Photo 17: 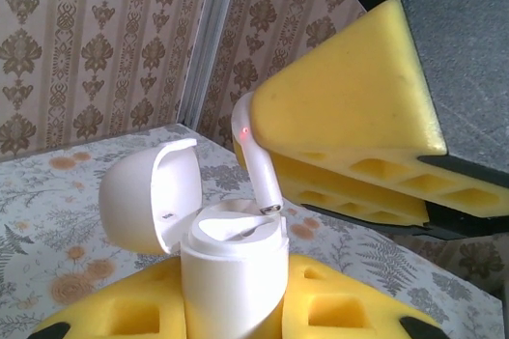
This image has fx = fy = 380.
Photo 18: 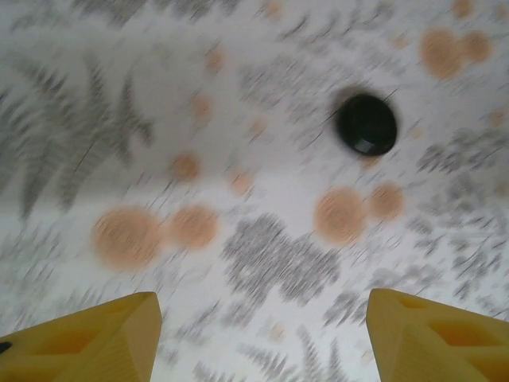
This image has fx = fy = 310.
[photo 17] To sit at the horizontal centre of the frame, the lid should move right.
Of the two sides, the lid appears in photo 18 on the right.
